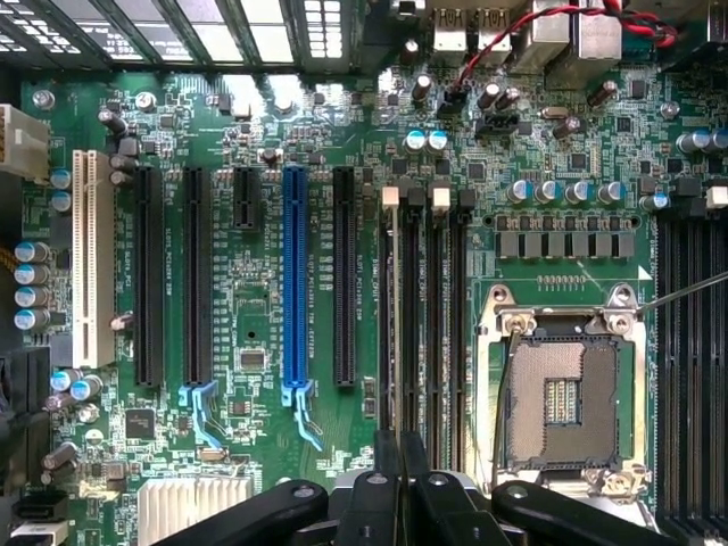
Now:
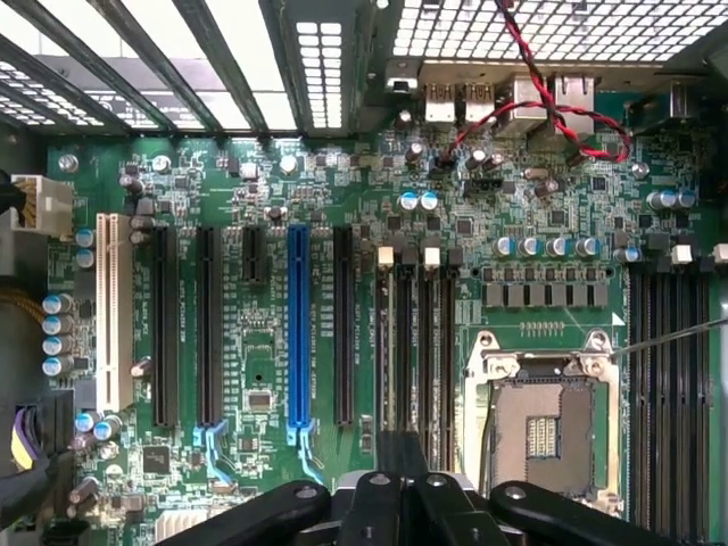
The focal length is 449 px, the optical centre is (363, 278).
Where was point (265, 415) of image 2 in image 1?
[259, 376]
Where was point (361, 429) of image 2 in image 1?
[363, 392]
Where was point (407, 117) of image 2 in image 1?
[414, 48]
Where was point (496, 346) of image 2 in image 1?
[511, 301]
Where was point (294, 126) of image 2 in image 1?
[290, 59]
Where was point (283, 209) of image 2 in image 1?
[279, 151]
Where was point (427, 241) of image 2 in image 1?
[435, 183]
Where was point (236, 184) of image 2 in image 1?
[227, 124]
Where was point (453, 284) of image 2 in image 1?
[464, 232]
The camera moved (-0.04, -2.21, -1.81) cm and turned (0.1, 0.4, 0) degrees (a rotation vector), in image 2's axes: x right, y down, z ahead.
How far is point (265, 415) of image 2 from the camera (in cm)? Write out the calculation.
In image 1: (259, 376)
Lens distortion: small
Corrected for the turn = (259, 376) rotated by (-0.1, -0.4, 0) degrees = (256, 377)
Disparity in y = 377 - 415 = -38 px
Pixels from centre = 377 - 278 = 99 px
Depth = (focal length * move down - pixels from centre * move ahead) / disparity = (449 * (-2.21) - 99 * (-1.81)) / (-38) = (-992.29 - (-179.19)) / (-38) = -813.1 / (-38) = 21.4 cm
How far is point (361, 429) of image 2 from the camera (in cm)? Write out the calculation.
In image 1: (363, 392)
Lens distortion: small
Corrected for the turn = (363, 392) rotated by (-0.1, -0.4, 0) degrees = (360, 393)
Disparity in y = 393 - 429 = -36 px
Pixels from centre = 393 - 278 = 115 px
Depth = (focal length * move down - pixels from centre * move ahead) / disparity = (449 * (-2.21) - 115 * (-1.81)) / (-36) = (-992.29 - (-208.15)) / (-36) = -784.14 / (-36) = 21.8 cm
